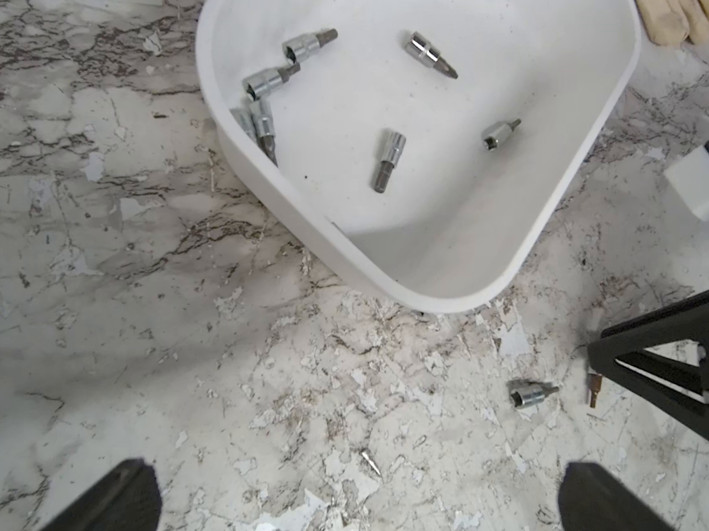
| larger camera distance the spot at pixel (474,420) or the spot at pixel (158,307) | the spot at pixel (474,420) |
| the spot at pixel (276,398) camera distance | 21 cm |
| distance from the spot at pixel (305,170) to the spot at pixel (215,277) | 7 cm |
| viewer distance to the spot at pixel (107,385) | 19 cm |
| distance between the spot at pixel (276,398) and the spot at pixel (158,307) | 7 cm |
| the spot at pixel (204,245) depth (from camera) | 21 cm |
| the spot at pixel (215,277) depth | 21 cm |
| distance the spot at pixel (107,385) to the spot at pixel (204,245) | 7 cm |
